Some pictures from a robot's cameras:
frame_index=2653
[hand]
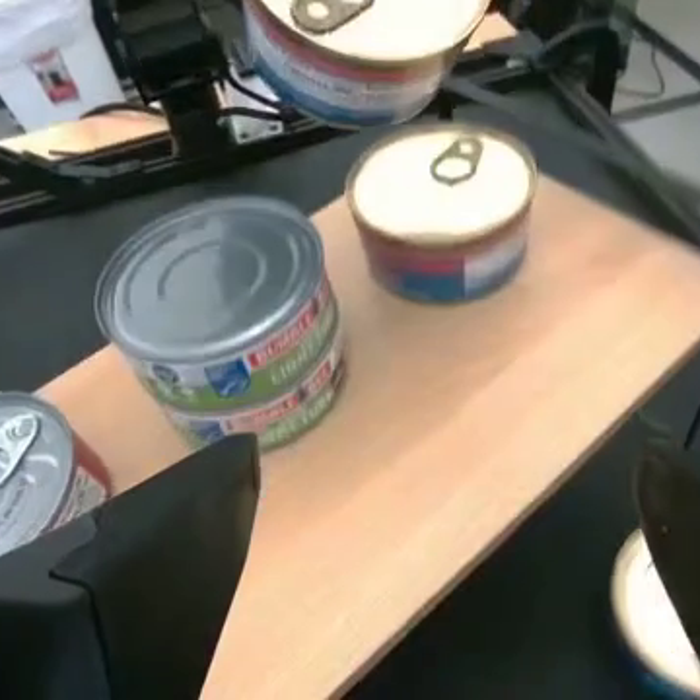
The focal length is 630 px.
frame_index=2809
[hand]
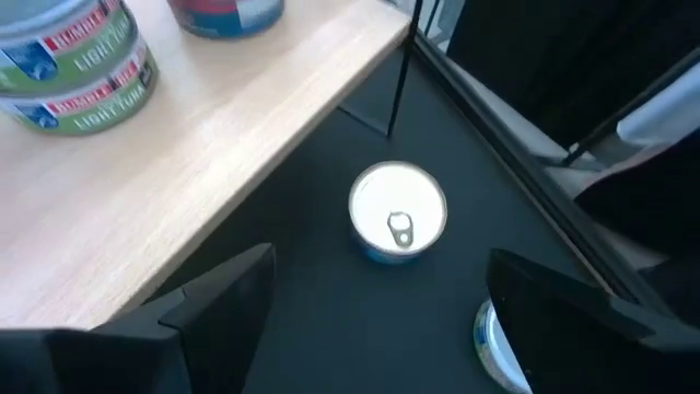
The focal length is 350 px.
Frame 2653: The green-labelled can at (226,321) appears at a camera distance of 0.21 m.
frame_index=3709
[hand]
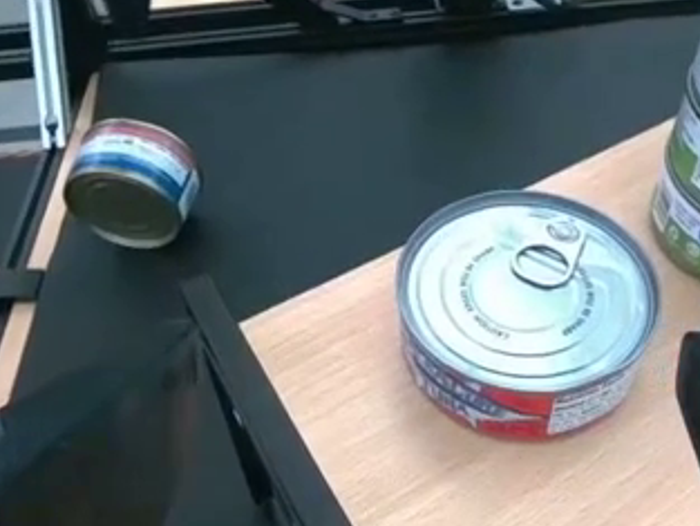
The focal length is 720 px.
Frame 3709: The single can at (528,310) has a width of 0.08 m.
